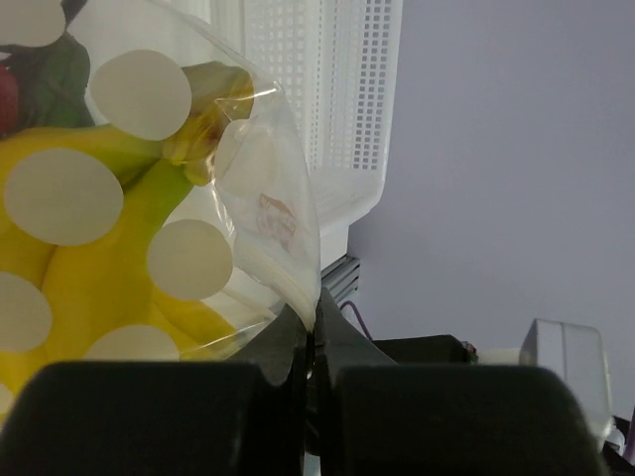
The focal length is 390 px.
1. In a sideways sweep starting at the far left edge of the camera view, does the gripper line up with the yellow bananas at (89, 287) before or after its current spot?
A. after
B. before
B. before
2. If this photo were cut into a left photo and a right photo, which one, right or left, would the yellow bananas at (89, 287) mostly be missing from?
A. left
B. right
B. right
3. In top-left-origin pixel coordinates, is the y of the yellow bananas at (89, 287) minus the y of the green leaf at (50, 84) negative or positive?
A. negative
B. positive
B. positive
